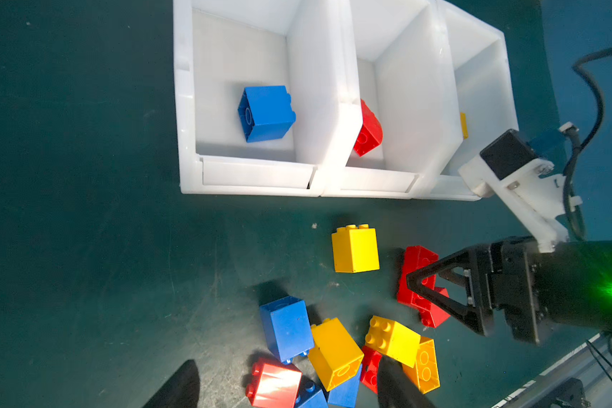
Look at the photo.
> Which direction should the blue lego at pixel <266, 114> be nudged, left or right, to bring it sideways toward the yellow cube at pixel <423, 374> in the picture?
right
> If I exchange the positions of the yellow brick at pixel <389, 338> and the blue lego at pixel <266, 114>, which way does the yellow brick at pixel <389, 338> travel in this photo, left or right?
left
